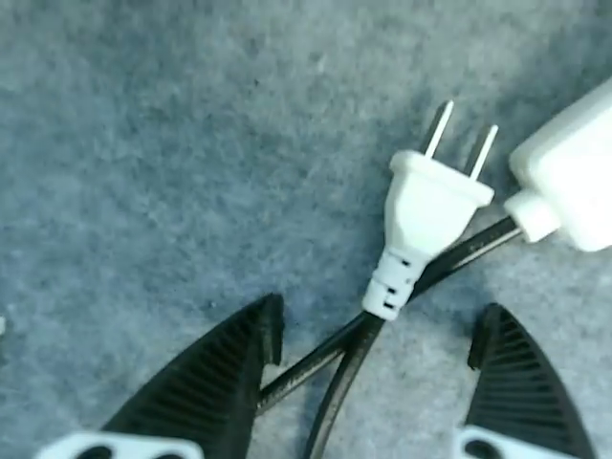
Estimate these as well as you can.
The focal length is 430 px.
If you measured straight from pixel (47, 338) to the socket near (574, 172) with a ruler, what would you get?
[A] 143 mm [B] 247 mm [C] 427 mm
[A]
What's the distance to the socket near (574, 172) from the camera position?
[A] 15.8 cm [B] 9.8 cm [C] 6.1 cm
[B]
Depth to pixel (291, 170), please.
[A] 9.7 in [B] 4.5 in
[B]
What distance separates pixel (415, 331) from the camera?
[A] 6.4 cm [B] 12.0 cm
[B]
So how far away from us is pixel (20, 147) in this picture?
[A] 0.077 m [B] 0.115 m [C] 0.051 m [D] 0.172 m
[B]
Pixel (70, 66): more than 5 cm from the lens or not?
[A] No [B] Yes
[B]
